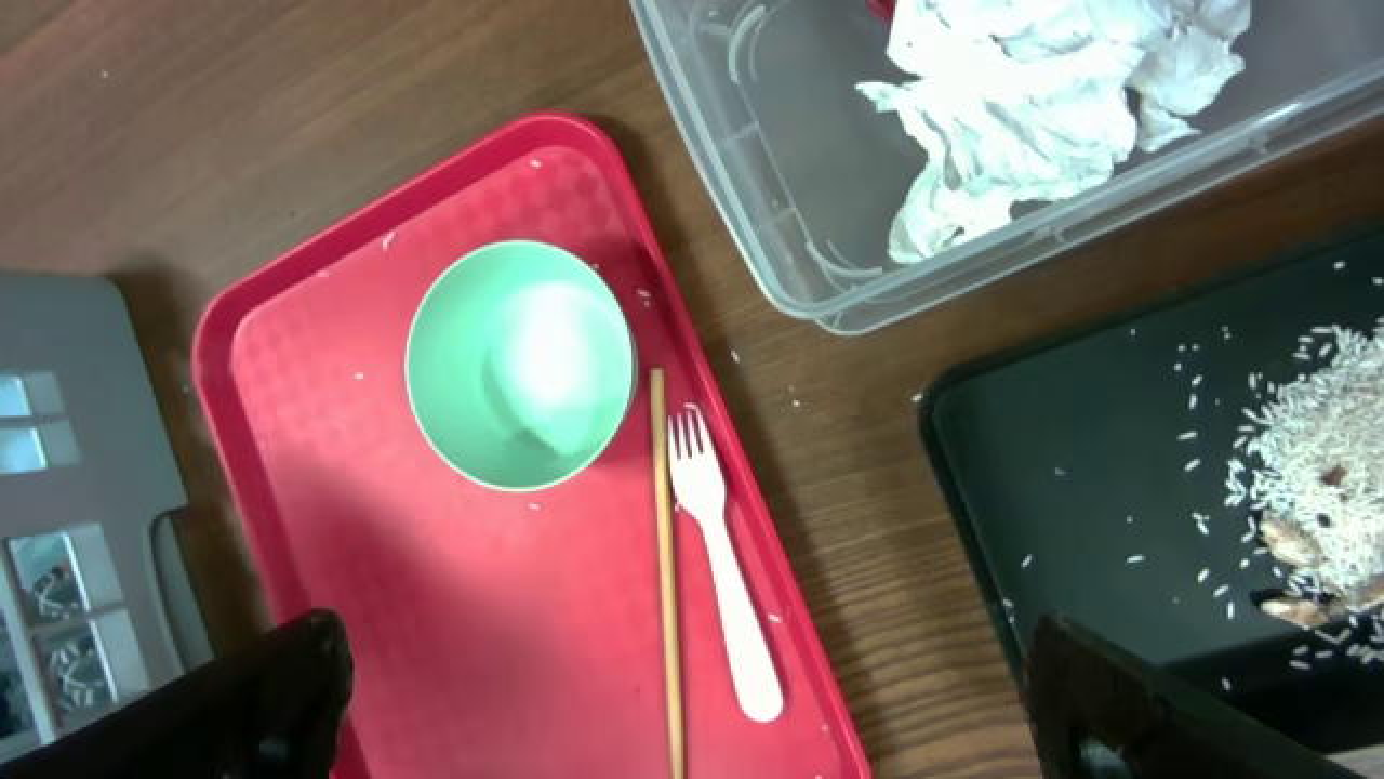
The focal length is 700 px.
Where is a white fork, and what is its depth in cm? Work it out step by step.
Pixel: (699, 483)
Opposite edges: (677, 414), (771, 720)
Size in the image = √((771 − 677)² + (720 − 414)²) = 320 px
Actual size ≈ 16.0 cm
Depth = focal length × actual size / size in the image = 700 × 16.0 / 320 = 35.0 cm
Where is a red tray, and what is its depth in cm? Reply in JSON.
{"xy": [487, 585], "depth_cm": 39.2}
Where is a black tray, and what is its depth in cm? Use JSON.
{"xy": [1054, 420], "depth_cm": 32.0}
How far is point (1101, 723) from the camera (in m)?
0.078
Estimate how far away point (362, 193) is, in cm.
41.5
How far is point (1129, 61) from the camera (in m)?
0.279
